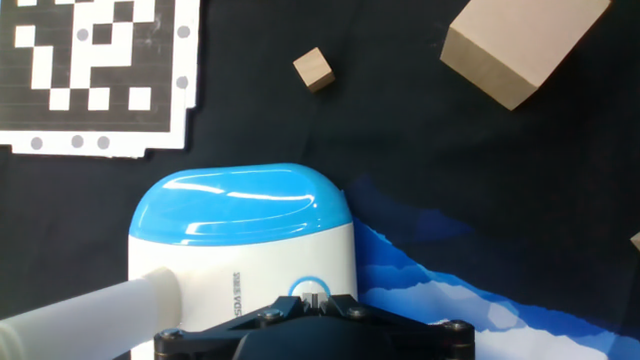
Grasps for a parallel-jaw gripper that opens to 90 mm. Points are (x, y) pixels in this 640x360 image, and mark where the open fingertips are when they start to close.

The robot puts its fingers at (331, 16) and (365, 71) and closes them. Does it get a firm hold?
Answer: No

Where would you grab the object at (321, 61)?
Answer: [[290, 88], [341, 57]]

